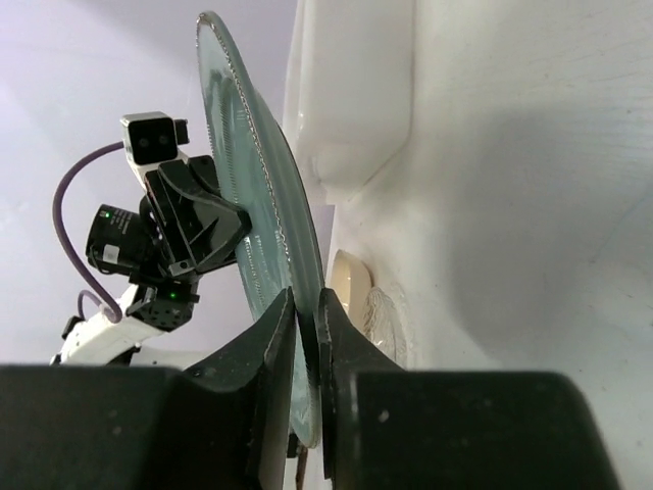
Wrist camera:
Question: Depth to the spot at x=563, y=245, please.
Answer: 204mm.

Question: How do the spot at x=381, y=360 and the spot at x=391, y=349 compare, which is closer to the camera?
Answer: The spot at x=381, y=360.

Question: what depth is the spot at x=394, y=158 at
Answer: 495mm.

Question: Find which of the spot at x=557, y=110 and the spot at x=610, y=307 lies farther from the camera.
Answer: The spot at x=557, y=110.

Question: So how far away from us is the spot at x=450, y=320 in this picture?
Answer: 319mm.

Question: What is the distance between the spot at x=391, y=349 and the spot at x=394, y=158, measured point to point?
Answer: 230mm.

